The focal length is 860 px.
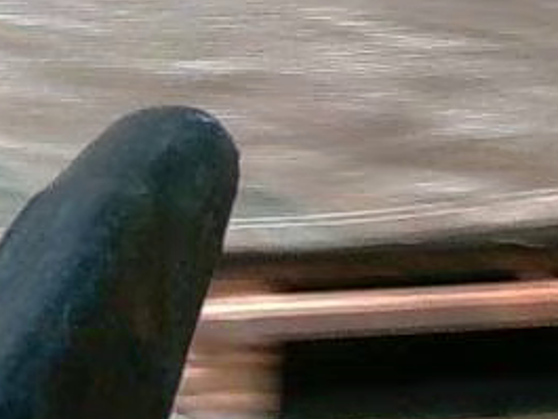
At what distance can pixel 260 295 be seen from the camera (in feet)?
1.108

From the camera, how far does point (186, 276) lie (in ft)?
0.296

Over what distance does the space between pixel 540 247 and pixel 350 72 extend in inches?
4.25

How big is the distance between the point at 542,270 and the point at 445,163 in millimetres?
66

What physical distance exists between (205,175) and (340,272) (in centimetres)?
24.2

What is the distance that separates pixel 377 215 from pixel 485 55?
0.074m

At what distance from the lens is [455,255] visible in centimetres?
32.6

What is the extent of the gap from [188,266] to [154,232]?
11 millimetres

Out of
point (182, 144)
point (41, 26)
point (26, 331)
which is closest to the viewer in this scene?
point (26, 331)

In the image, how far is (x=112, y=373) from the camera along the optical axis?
73mm

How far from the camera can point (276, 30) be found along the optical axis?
26.9cm

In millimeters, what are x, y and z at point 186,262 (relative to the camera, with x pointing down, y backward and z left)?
(5, -90, 9)

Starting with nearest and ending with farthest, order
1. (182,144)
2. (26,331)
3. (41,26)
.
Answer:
(26,331) < (182,144) < (41,26)

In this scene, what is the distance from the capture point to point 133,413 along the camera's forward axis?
7.8 centimetres

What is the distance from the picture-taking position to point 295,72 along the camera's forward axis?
0.278m

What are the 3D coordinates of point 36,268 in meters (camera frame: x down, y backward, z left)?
(0.004, -0.070, 0.018)

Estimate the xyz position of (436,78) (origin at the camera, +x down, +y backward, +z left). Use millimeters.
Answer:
(-43, -277, -52)

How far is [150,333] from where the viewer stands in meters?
0.080

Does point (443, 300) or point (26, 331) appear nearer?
point (26, 331)

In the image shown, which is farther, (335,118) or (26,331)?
(335,118)

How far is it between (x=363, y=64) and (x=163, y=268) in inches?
7.93

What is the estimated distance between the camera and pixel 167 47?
27.6cm

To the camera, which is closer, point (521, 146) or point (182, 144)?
point (182, 144)
